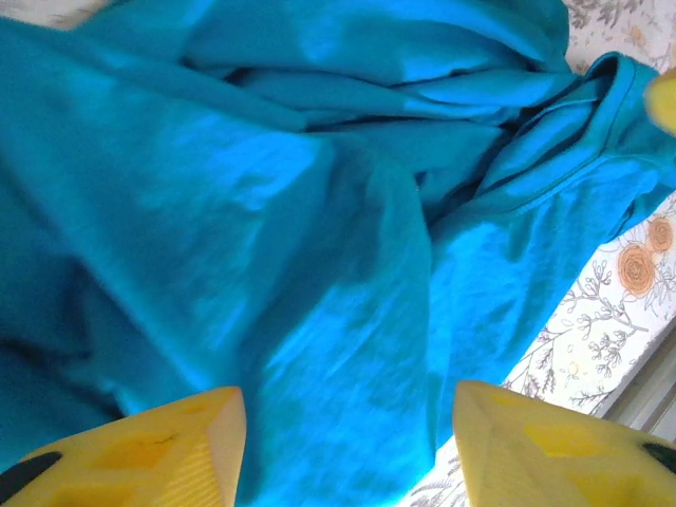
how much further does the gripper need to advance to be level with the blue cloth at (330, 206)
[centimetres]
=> 10 cm
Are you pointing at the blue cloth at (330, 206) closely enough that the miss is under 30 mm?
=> yes
